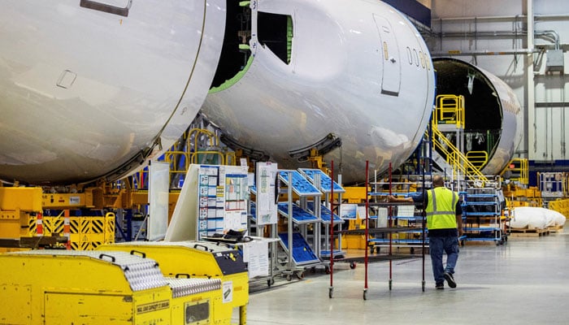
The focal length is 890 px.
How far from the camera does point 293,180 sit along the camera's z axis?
14250mm

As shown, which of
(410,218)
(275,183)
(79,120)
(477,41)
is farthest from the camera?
(477,41)

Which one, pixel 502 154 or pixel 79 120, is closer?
pixel 79 120

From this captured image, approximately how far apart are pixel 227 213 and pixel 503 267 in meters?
6.01

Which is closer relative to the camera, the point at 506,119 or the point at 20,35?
the point at 20,35

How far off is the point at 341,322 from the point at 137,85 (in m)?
3.37

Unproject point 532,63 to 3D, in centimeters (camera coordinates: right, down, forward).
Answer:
(1139, -454, 4081)

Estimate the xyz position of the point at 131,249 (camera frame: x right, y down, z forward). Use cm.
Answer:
(-137, 78, 791)

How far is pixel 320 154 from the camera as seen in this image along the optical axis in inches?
648

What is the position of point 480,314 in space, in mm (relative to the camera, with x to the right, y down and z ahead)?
(2263, 1748, 10227)

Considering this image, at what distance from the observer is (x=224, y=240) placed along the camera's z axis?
859cm

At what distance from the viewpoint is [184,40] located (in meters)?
9.36

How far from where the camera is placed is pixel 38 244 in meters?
7.70

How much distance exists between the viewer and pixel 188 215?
1107 centimetres

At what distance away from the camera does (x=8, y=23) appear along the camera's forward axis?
7375 mm

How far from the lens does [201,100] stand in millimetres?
10445

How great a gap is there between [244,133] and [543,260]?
6.41 m

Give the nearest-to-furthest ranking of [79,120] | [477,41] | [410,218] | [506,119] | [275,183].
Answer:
[79,120] → [275,183] → [410,218] → [506,119] → [477,41]

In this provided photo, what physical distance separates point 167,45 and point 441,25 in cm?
3465

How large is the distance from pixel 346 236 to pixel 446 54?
77.4 ft

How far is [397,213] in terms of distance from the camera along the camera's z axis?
17969mm

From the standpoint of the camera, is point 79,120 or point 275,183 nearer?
point 79,120

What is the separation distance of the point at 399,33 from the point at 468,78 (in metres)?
12.7
